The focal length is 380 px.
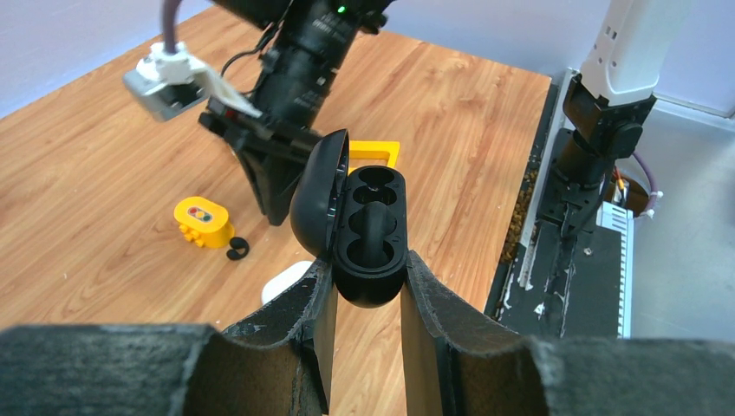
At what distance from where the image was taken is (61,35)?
57.1cm

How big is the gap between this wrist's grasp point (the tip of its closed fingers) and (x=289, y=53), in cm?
20.6

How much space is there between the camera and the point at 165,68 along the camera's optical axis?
225 mm

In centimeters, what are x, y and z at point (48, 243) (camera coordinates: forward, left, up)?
(40.9, 36.0, -3.5)

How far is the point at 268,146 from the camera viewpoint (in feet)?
0.953

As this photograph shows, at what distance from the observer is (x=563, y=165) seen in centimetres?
50.2

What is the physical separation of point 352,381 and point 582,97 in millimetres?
398

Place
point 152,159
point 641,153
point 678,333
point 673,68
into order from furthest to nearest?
point 673,68, point 641,153, point 152,159, point 678,333

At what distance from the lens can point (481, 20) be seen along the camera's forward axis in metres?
0.722

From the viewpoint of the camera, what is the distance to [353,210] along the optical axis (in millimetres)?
126

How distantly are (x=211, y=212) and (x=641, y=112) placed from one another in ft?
1.596

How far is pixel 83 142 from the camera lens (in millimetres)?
510

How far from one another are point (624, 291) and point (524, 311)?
0.406ft

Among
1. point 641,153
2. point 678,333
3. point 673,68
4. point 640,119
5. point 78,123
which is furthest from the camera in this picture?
point 673,68

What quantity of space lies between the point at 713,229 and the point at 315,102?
53.5cm

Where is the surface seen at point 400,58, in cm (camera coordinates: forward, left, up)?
(70.4, -5.0, 28.9)

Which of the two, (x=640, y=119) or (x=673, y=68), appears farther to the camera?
(x=673, y=68)

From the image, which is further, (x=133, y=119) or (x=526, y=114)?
(x=526, y=114)

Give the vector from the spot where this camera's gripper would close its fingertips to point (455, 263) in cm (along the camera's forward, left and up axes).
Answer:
(27.8, -9.4, -4.2)

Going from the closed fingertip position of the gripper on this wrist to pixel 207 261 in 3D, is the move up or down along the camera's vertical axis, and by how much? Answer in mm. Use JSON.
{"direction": "down", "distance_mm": 37}

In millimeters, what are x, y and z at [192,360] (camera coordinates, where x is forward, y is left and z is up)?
(33, 16, -13)

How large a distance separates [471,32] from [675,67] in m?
0.360

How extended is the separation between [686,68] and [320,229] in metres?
0.801

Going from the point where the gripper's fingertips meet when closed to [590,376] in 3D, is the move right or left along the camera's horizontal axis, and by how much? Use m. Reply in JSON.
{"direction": "right", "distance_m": 0.021}

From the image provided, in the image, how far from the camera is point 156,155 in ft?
1.650

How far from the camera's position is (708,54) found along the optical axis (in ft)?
1.992

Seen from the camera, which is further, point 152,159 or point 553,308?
point 152,159
